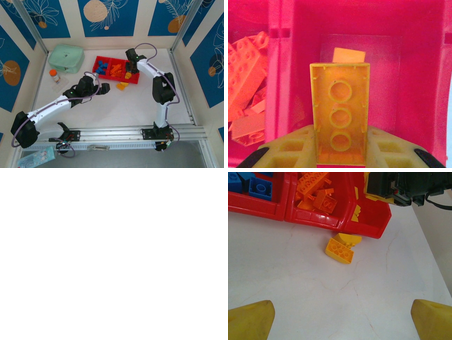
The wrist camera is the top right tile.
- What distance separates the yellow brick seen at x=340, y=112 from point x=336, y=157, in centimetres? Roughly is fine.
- 3 cm
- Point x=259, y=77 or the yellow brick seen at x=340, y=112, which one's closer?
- the yellow brick seen at x=340, y=112
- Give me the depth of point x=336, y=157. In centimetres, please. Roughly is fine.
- 9 cm
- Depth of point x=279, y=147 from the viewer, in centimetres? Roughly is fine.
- 6 cm
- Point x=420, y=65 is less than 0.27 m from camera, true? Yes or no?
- yes
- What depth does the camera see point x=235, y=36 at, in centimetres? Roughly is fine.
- 18 cm
